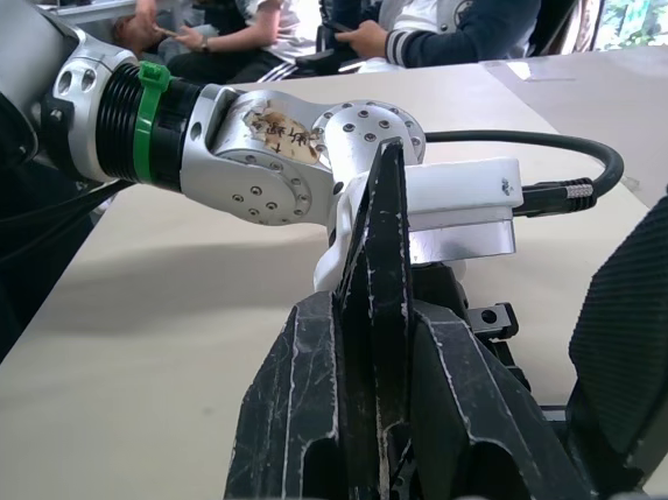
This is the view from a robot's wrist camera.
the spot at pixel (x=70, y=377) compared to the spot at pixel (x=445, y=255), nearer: spot at pixel (x=445, y=255)
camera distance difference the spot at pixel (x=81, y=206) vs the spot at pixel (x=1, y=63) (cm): 6.0
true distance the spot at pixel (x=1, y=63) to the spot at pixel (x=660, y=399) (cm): 25.7
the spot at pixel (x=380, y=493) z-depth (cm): 9.0
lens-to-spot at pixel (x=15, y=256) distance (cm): 27.5
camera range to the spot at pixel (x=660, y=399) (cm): 7.7
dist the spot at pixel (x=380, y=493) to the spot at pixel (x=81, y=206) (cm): 23.8
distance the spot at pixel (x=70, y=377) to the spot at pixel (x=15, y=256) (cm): 10.0
